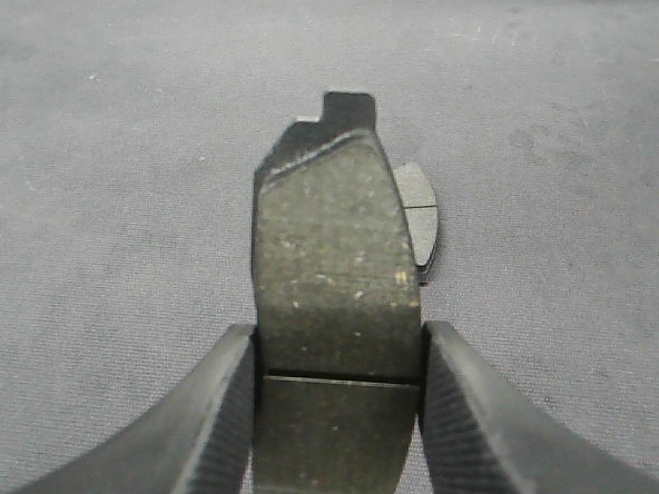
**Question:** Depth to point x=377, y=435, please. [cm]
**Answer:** Approximately 11.2 cm.

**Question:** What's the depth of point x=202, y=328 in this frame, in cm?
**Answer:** Maybe 37.9 cm.

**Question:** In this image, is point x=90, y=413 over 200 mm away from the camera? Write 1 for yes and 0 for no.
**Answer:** 1

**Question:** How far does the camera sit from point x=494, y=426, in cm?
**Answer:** I'd say 7.8 cm.

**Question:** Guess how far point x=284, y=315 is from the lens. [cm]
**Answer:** That's 11.2 cm.

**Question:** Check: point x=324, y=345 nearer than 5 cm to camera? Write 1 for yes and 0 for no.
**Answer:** 0

